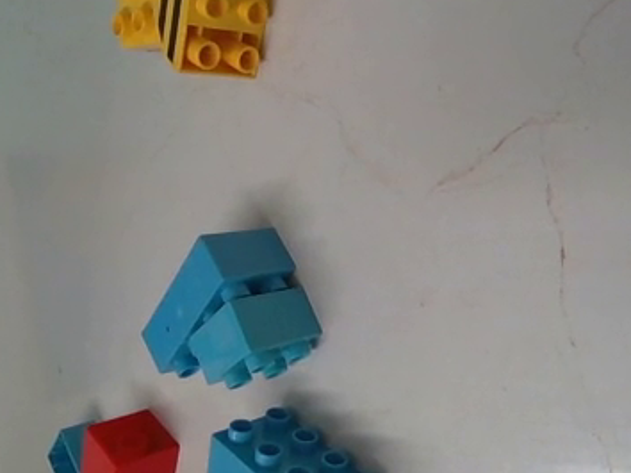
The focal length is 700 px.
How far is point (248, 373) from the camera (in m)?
0.24
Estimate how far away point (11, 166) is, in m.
0.42
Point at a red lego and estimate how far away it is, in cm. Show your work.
Location: (129, 452)
Edge pixels: (82, 465), (176, 453)
Size in pixels = sqrt((176 - 82)^2 + (465 - 453)^2) = 95 px
Real size ≈ 4.5 cm
Depth = focal length * real size / size in pixels = 700 * 4.5 / 95 = 33.2 cm
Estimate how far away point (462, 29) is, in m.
0.19
